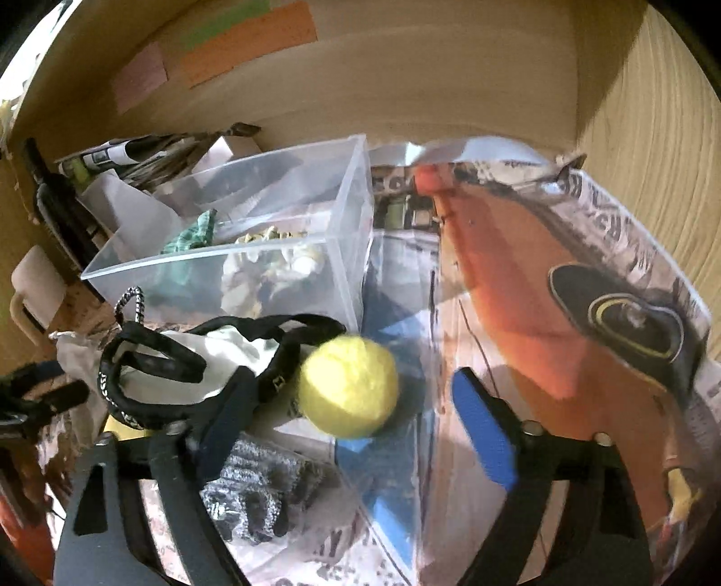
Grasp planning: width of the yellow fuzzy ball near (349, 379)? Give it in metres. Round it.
To grasp the yellow fuzzy ball near (349, 379), the gripper must open about 0.04 metres.
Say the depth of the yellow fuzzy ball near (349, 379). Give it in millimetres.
Measured from the camera, the yellow fuzzy ball near (349, 379) is 111 millimetres away.
